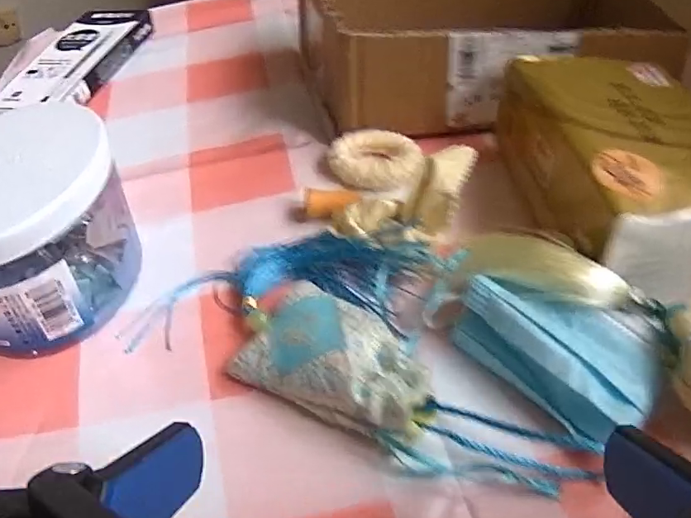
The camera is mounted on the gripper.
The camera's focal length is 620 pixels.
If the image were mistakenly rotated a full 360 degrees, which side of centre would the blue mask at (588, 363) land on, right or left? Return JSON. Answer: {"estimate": "right"}
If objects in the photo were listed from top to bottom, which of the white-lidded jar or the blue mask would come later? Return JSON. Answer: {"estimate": "the blue mask"}
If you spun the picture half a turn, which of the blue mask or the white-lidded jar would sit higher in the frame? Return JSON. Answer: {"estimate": "the blue mask"}
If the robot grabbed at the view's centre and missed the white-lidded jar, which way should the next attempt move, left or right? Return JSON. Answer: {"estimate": "left"}
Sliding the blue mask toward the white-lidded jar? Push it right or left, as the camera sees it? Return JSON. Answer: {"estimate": "left"}
